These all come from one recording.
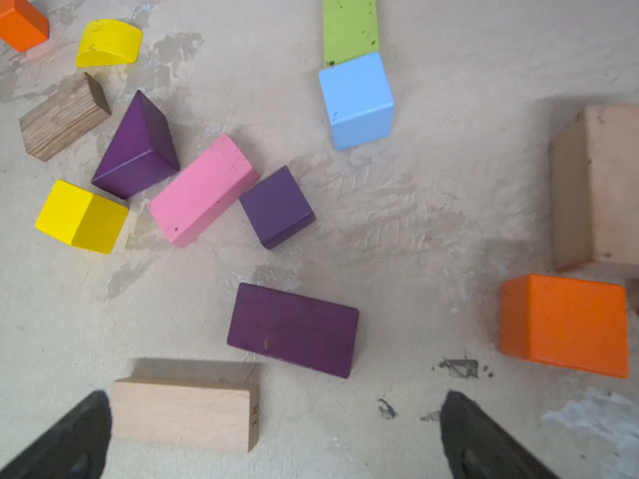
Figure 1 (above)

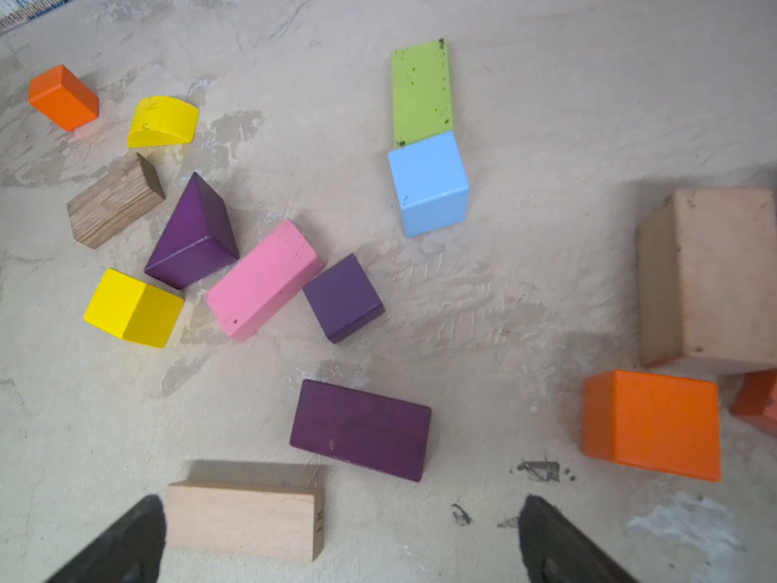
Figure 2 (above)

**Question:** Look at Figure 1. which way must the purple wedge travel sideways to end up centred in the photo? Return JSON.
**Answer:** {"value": "right"}

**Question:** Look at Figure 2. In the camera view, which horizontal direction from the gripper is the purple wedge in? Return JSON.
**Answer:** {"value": "left"}

